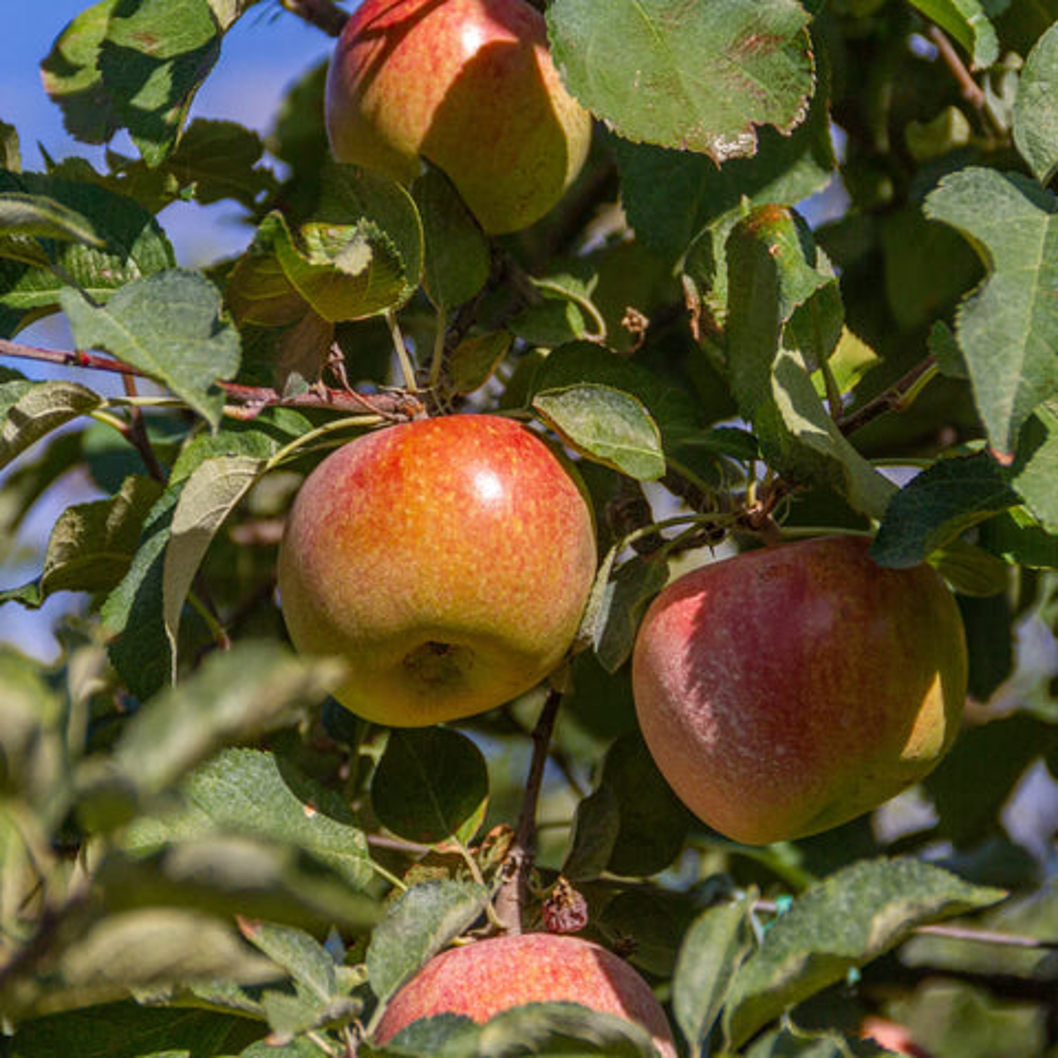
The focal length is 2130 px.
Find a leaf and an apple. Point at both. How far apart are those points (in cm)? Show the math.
Leaf: pixel (790, 355), depth ≈ 50.6 cm
Apple: pixel (796, 686), depth ≈ 49.9 cm
Gap across the image ≈ 7.8 cm
Depth gap = 50.6 - 49.9 = 0.7 cm
Straight-line distance = √(gap across the image² + depth gap²) = √(7.8² + 0.7²) = 7.8 cm
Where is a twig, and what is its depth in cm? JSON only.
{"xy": [527, 823], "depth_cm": 56.5}
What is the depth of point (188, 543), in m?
0.509
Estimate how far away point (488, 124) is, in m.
0.591
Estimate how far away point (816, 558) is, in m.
0.509
